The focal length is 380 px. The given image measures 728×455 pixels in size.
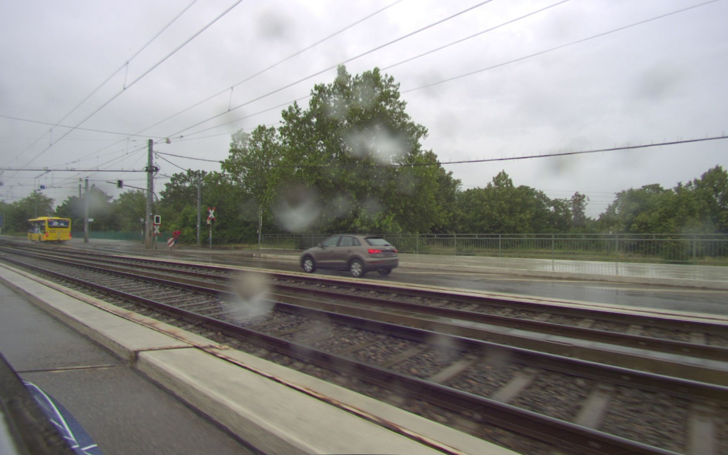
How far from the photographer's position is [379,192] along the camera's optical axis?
26590 mm

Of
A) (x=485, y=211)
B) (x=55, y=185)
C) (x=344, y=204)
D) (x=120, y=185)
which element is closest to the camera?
(x=344, y=204)

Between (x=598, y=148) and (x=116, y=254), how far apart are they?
28.3 metres

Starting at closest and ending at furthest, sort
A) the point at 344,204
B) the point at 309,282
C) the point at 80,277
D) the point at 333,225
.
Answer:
the point at 309,282, the point at 80,277, the point at 344,204, the point at 333,225

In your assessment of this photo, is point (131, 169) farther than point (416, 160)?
Yes

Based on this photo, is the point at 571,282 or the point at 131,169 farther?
the point at 131,169

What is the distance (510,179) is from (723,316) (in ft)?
138

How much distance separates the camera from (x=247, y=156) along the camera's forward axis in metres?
44.1

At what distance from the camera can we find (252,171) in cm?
4567

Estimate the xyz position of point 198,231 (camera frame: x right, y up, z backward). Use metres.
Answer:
(-19.59, -0.61, -46.21)

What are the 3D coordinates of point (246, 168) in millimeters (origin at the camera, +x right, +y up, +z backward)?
(-14941, 7472, -50617)

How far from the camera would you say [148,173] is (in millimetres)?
37239

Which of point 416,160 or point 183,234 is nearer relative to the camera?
point 416,160

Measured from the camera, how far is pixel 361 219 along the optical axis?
2482cm

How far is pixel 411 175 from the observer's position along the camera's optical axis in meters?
27.1

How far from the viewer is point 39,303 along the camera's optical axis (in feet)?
25.1

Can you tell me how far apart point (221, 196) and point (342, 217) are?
83.8ft

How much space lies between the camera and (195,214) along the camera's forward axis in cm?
4703

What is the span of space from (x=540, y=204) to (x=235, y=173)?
172ft

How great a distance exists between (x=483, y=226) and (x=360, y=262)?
35.6 m

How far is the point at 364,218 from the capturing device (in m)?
25.1

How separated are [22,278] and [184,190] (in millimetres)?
71475

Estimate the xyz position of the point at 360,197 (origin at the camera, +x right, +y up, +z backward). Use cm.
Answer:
(17, 214, -2865)
